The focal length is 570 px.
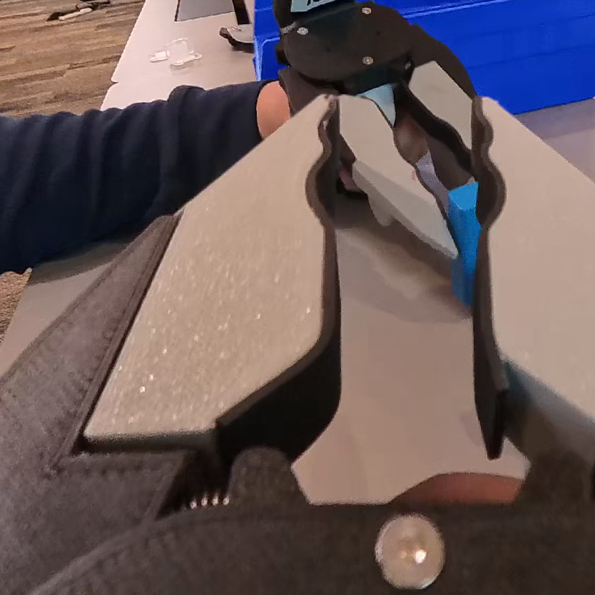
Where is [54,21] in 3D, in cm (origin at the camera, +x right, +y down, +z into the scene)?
(-179.5, -213.0, 438.6)

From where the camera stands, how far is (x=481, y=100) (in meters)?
0.123

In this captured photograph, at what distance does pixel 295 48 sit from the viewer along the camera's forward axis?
0.959ft

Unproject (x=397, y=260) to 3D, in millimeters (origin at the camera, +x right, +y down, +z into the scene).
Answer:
(61, -25, 335)

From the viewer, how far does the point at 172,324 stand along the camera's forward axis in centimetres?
8.3

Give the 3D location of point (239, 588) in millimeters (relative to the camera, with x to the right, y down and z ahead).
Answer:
(-3, 22, 56)

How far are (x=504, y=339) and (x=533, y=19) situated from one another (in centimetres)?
40.0

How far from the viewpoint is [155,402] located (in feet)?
0.246

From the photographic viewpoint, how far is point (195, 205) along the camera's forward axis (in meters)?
0.101

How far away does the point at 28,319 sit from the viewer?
1.219 feet

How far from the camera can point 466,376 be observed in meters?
0.265

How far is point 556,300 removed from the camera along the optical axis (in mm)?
76

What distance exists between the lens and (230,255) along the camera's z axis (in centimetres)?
9.0
